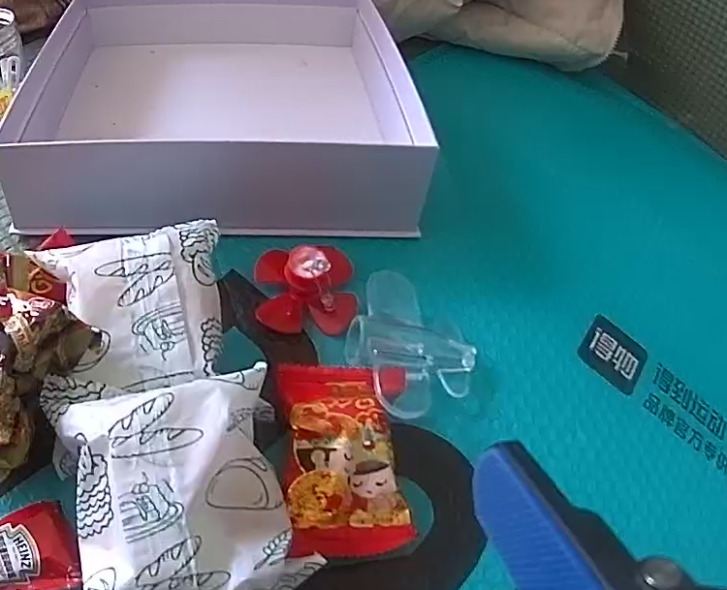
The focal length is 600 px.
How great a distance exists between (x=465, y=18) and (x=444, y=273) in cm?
27.0

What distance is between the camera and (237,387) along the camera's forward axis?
0.661ft

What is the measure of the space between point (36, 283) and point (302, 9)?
0.315m

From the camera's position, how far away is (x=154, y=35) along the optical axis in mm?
418

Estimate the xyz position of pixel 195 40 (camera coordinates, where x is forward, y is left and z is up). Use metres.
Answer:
(0.429, 0.126, 0.203)

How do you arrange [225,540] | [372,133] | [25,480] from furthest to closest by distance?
[372,133]
[25,480]
[225,540]

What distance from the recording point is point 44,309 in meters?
0.188

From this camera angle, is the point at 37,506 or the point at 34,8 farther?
the point at 34,8

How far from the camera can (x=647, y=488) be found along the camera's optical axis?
25.8cm

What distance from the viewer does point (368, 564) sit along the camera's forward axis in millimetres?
216

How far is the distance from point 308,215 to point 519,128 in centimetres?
20.6

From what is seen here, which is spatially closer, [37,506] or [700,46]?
[37,506]

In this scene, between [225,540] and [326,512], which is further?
[326,512]

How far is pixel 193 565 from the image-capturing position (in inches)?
6.60

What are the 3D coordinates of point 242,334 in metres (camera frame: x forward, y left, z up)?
(0.271, 0.055, -0.018)

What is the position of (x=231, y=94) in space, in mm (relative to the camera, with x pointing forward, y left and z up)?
(387, 88, 138)

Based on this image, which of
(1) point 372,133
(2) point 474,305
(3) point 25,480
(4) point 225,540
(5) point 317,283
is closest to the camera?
(4) point 225,540

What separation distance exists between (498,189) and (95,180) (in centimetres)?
24.2

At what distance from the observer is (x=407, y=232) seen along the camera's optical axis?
1.060ft

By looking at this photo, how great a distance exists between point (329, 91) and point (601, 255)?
0.709ft

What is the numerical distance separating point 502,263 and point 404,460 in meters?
0.134

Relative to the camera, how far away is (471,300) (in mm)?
309

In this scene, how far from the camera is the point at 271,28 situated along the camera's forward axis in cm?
43.3
